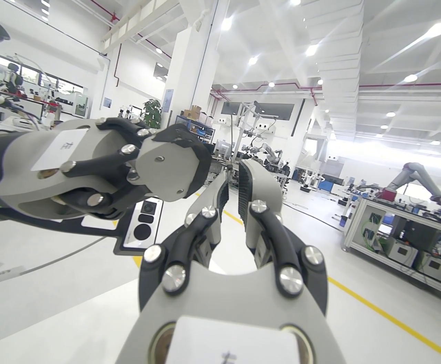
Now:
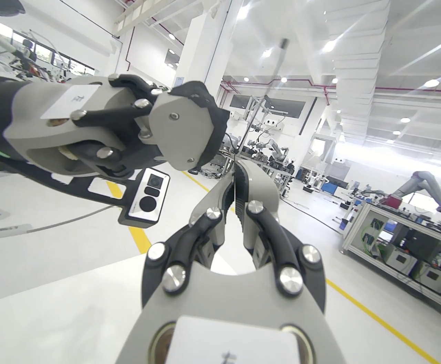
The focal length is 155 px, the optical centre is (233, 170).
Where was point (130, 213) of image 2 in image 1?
[125, 244]
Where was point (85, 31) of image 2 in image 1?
[72, 50]
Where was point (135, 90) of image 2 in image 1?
[122, 131]
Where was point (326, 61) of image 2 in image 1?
[310, 65]
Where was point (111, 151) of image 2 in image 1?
[101, 197]
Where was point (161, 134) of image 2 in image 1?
[148, 176]
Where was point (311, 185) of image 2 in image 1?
[308, 185]
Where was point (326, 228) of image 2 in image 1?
[327, 226]
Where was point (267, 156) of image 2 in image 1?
[262, 160]
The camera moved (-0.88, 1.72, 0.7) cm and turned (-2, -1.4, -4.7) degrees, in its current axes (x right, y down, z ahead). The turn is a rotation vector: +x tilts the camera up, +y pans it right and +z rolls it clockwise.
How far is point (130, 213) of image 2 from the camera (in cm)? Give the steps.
Same point in image 1: (125, 244)
Lens distortion: small
Without the rotation = (125, 244) rotated by (2, 1.4, 4.7) degrees = (127, 228)
Shift in y = 228 - 213 = 15 px
Pixels from centre = 228 - 170 = 58 px
Depth = (focal length × move down - pixels from centre × move ahead) / shift = (155 × 1.72 - 58 × 0.7) / 15 = (266.6 - 40.6) / 15 = 226 / 15 = 15.1 cm
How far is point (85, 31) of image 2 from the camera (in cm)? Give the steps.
Same point in image 1: (72, 50)
Lens distortion: small
Without the rotation = (72, 50) rotated by (2, 1.4, 4.7) degrees = (86, 31)
Shift in x = 86 - 85 = 1 px, too small to triangulate
Depth by eye ≈ 541.8 cm
